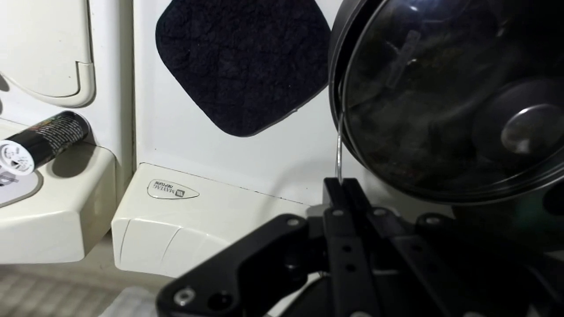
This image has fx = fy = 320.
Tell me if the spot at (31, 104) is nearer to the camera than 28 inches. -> yes
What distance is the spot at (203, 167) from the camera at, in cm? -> 42.3 centimetres
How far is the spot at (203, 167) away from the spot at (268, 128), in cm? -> 10.7 centimetres
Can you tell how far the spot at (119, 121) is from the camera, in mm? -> 399 millimetres
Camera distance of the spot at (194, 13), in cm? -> 31.2 centimetres
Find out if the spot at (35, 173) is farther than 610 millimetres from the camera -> no
